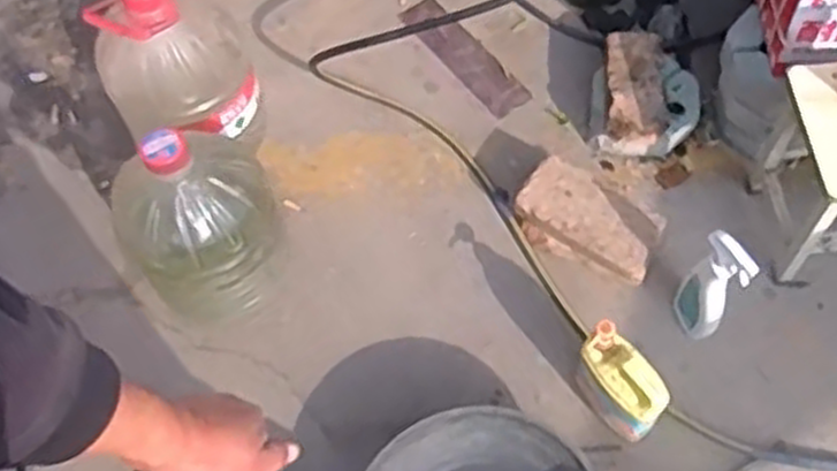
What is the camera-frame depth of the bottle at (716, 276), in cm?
145.1
